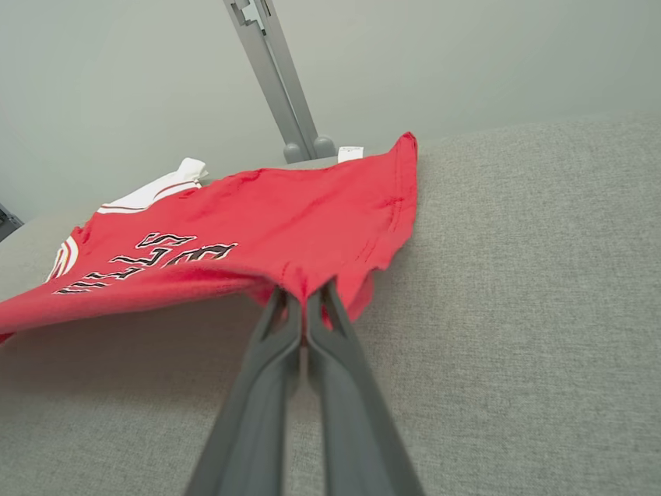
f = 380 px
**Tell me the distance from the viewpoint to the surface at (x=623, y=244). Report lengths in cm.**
24.6 cm

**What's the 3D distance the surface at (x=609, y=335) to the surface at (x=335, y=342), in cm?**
19.3 cm

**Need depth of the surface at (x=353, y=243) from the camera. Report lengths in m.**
0.284 m

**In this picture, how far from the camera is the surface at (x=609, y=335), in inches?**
8.2 in

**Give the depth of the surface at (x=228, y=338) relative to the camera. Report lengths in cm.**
27.2 cm

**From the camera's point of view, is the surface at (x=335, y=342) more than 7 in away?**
no

